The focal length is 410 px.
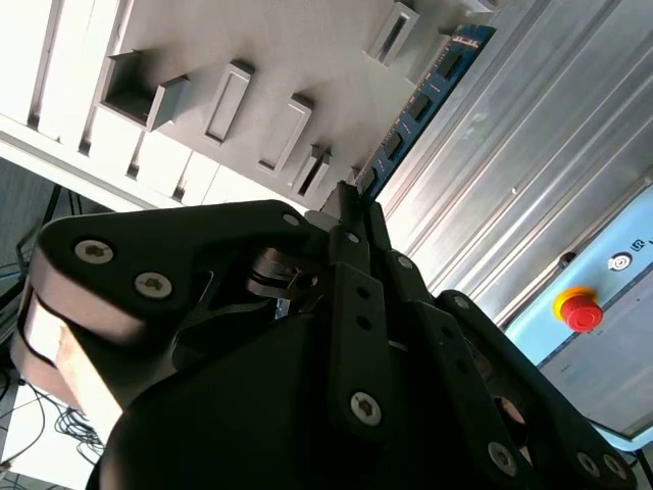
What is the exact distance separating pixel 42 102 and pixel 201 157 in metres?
0.123

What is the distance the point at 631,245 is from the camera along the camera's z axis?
0.311m

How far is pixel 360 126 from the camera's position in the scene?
298 mm

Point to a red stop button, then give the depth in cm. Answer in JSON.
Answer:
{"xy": [579, 309], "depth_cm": 32.1}

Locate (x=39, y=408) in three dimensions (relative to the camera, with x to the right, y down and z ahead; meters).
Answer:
(-1.110, 0.648, 1.550)

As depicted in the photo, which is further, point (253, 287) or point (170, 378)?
point (253, 287)

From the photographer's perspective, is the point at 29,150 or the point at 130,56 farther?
the point at 29,150

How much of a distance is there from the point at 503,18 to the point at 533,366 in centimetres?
24.8

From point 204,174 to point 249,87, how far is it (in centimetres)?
8.1

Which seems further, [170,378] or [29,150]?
[29,150]

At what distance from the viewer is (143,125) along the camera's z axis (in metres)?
0.263

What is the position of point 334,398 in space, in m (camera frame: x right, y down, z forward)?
(0.001, 0.026, 0.066)

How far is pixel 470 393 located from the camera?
8.1cm

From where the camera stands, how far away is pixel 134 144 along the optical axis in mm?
315

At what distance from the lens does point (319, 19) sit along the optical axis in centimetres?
26.3

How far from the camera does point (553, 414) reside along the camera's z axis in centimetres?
9.2

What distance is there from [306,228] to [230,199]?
0.230m

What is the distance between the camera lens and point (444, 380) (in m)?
0.081
